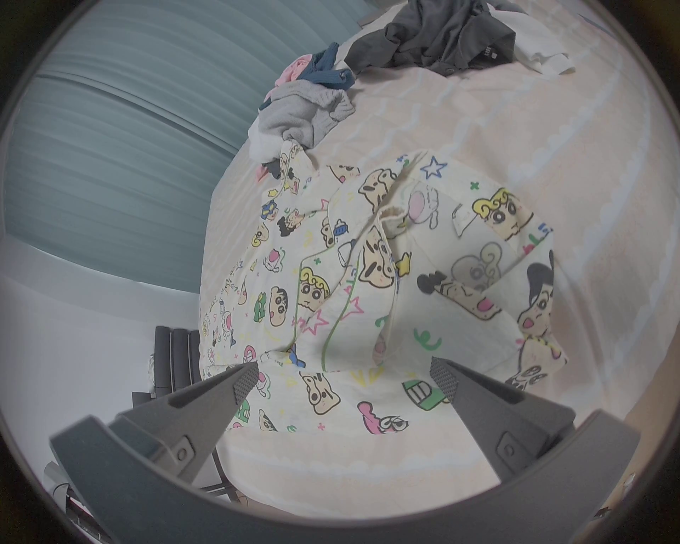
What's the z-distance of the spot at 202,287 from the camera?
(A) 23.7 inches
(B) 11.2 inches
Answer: A
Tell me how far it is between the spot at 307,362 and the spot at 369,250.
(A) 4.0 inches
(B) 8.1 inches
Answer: A
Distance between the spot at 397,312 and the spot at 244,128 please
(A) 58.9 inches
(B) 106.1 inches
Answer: A
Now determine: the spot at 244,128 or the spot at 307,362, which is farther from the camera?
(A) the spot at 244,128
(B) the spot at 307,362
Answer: A
